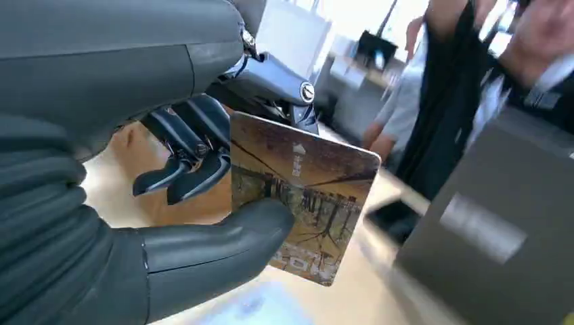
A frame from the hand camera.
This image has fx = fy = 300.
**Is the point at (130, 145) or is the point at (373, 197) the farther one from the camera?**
point at (373, 197)

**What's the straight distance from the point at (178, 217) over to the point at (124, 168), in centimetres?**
10.7

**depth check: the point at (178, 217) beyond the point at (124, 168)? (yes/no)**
no

